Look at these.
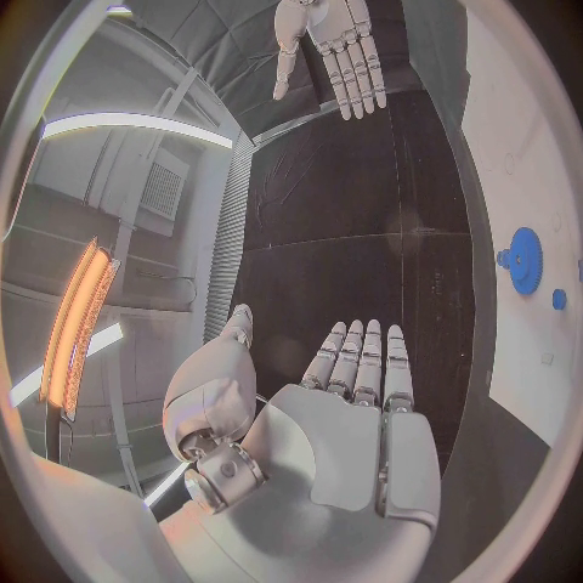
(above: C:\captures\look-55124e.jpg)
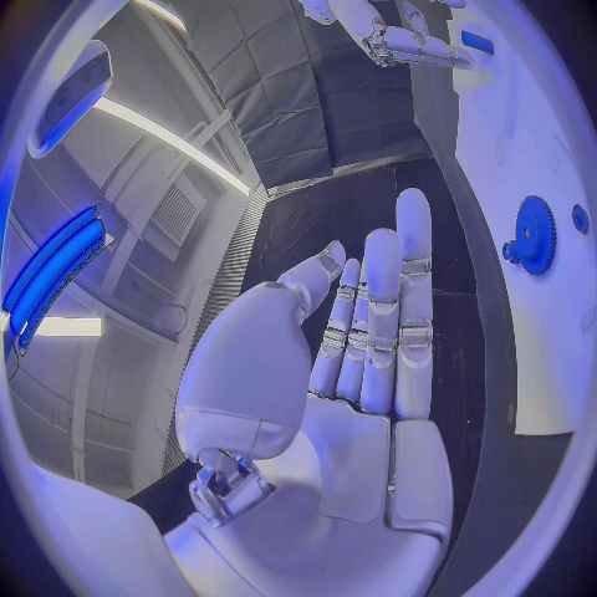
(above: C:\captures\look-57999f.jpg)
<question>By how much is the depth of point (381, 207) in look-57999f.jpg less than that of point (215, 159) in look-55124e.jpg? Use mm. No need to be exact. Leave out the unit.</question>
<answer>653</answer>
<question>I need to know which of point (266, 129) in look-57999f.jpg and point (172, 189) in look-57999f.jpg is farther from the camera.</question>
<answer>point (172, 189) in look-57999f.jpg</answer>
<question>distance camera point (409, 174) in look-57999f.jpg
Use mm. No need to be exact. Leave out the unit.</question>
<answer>801</answer>
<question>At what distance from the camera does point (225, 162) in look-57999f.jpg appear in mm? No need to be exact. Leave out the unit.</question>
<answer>1822</answer>
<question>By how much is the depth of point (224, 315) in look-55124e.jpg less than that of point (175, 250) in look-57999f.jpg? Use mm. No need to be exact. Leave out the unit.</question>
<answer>277</answer>
